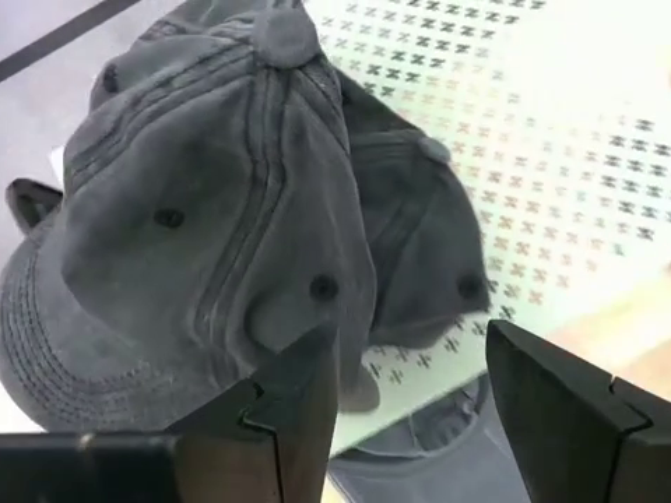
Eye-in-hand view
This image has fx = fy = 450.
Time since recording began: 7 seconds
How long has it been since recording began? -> It has been 7 seconds since recording began.
When you look at this picture and think about how far things are from the camera, which would you say is nearer, the grey cap at (227, 239) or the surface at (41, 419)? -> grey cap at (227, 239)
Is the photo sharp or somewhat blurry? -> The photo is somewhat blurry.
When you look at this photo, can you tell me which of the two, the surface at (10, 56) or the surface at (415, 454), is positioned farther away from the camera that took it? -> surface at (10, 56)
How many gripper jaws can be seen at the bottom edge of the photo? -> Two gripper jaws can be seen.
How far away from the viewer does the surface at (69, 282) sit in m? Digits only. -> 0.161
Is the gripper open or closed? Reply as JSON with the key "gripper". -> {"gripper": "open"}
